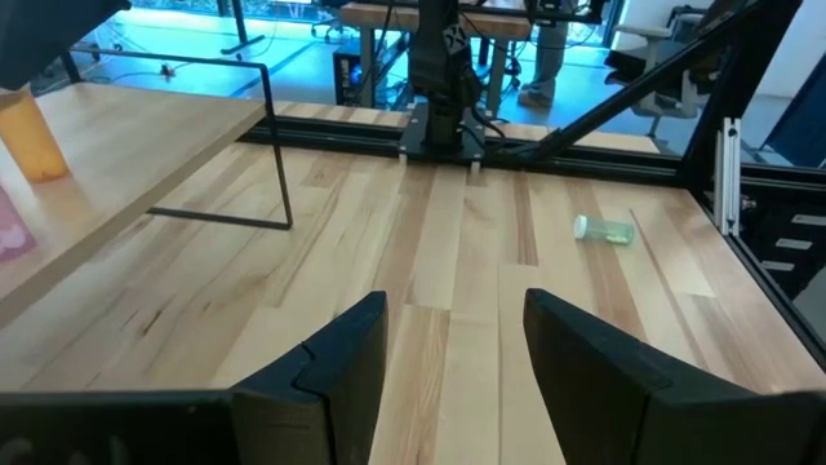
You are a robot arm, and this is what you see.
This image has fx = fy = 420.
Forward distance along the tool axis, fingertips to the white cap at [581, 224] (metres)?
0.369 metres
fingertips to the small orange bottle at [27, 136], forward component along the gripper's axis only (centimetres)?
15.7 centimetres
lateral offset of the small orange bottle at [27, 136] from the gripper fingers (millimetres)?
left 245 millimetres
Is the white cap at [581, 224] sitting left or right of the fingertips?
right
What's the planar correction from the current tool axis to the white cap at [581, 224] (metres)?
right 0.181 metres; down 0.098 metres
